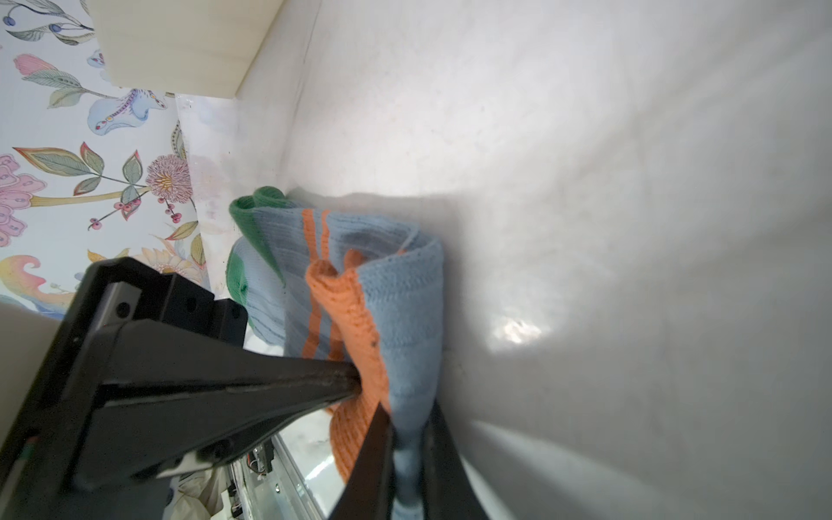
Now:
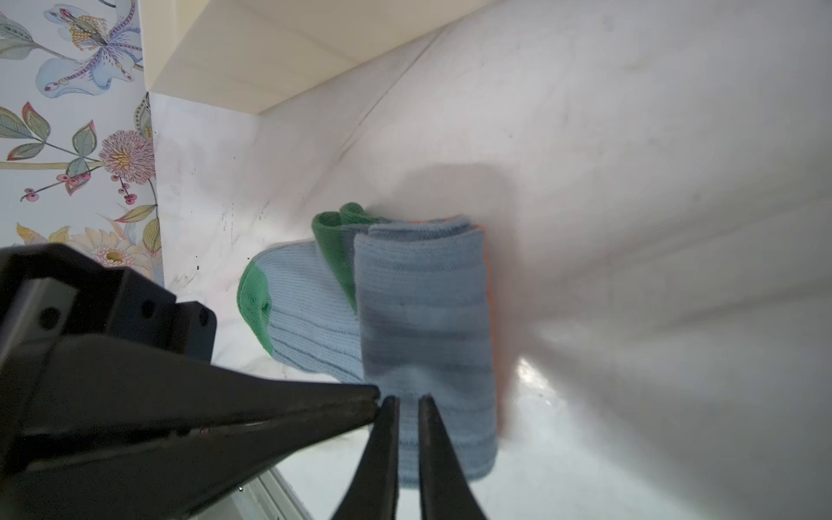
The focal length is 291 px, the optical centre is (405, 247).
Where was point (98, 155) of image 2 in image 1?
[145, 181]
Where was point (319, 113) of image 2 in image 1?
[277, 79]
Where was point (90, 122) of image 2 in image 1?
[135, 152]
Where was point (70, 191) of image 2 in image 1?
[126, 217]
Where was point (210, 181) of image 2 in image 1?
[221, 186]
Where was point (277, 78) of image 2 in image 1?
[223, 45]
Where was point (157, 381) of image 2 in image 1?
moved
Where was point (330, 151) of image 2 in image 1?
[290, 120]
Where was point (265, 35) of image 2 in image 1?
out of view
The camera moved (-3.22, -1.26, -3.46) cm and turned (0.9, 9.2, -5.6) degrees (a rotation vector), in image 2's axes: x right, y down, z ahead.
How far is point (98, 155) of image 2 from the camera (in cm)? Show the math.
In image 1: (145, 181)
Lens distortion: small
With the camera's turn undone = (145, 181) rotated by (-0.9, -9.2, 5.6) degrees = (57, 142)
Disparity in x = 57 - 98 = -41 px
Pixels from centre = 57 - 405 = -348 px
Depth = (focal length * move right - pixels from centre * move ahead) / disparity = (291 * (-3.22) - (-348) * (-3.46)) / (-41) = (-937.02 - 1204.08) / (-41) = -2141.1 / (-41) = 52.2 cm
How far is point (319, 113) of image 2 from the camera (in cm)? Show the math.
In image 1: (277, 79)
Lens distortion: small, but non-square pixels can throw off triangulation
Depth by eye ≈ 18.3 cm
